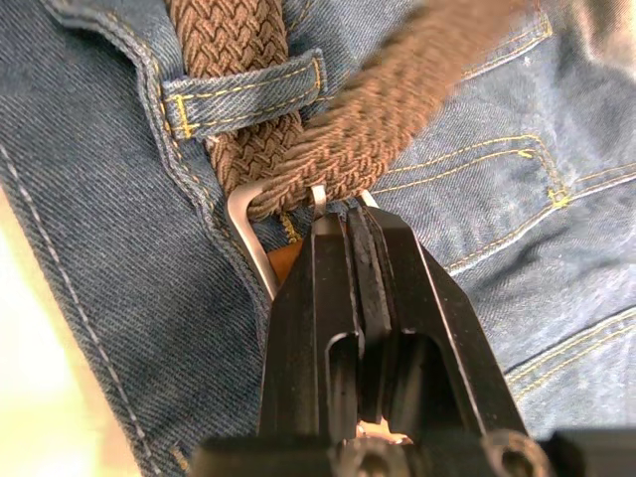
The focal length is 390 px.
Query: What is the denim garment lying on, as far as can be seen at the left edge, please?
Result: A pale, light-coloured surface.
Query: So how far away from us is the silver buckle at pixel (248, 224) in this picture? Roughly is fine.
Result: 10 cm, roughly.
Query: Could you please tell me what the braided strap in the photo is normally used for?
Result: It is a belt, normally worn around the waist to hold up trousers.
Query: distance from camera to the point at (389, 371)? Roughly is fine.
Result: It's 6 cm away.
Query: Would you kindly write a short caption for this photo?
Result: A black gripper reaches toward the buckle of a brown woven belt threaded through blue jeans.
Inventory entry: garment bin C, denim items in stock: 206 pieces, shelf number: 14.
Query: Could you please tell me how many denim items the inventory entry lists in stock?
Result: The entry lists 206 pieces of denim items in stock.
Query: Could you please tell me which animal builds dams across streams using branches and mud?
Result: The beaver.
